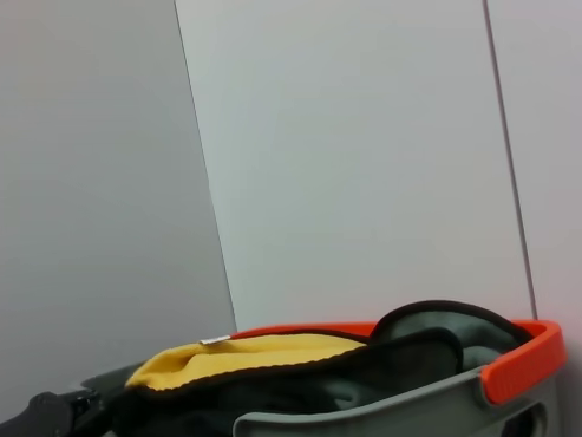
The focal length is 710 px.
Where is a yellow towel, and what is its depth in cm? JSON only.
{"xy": [183, 365], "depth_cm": 56.8}
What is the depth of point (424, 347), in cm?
48.0
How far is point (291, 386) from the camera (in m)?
0.477
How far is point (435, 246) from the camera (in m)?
0.608
